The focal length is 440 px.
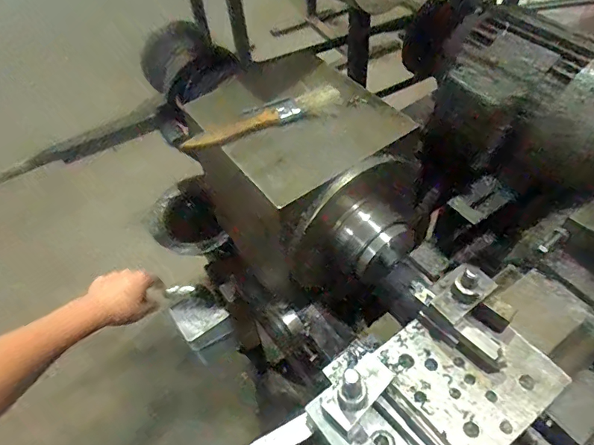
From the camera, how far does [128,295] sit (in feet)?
1.889

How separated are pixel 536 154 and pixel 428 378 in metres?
0.338

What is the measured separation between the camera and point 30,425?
3.830 ft

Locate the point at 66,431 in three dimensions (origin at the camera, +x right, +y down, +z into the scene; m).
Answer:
(-0.627, 0.567, 1.201)

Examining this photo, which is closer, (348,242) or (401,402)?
(401,402)

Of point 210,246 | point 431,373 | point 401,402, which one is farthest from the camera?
point 210,246

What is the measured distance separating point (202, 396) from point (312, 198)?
1.089 m

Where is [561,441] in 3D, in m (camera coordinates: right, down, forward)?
(0.237, 0.196, 0.396)

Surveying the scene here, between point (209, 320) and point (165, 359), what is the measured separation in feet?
2.189

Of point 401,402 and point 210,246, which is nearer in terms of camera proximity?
point 401,402

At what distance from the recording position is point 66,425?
120.3cm

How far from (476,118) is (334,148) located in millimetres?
271

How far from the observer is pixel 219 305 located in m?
0.714

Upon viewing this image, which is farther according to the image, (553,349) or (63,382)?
(63,382)

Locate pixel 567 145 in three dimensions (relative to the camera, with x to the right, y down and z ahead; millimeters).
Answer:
(320, -90, 523)

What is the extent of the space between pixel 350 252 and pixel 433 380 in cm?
12.4

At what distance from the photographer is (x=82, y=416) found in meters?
1.220

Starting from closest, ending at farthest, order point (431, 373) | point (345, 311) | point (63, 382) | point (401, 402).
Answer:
point (401, 402), point (431, 373), point (345, 311), point (63, 382)

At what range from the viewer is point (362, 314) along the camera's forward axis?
488 mm

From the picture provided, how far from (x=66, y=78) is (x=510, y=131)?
0.525m

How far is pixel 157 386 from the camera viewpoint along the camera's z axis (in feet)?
4.193

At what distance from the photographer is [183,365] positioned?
128.6 cm

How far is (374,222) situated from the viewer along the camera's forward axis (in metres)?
0.389
